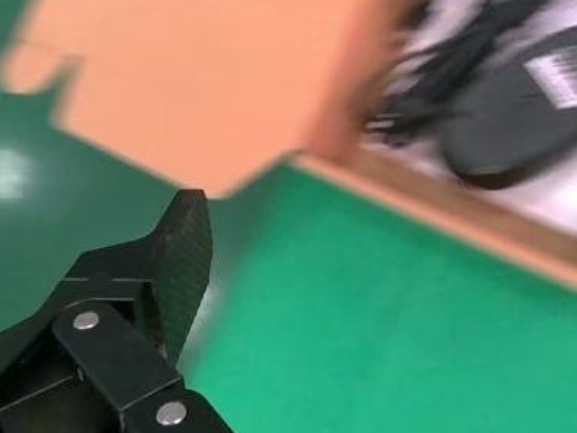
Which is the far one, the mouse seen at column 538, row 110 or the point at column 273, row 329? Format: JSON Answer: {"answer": "point at column 273, row 329"}
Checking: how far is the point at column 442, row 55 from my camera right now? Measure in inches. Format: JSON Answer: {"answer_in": 14.1}
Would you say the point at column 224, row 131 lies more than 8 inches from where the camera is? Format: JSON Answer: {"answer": true}
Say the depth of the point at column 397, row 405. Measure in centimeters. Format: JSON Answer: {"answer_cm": 37.1}
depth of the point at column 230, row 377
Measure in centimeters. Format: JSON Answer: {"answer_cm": 43.1}
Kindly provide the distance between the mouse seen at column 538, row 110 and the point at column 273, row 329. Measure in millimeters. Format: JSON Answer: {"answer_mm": 203}
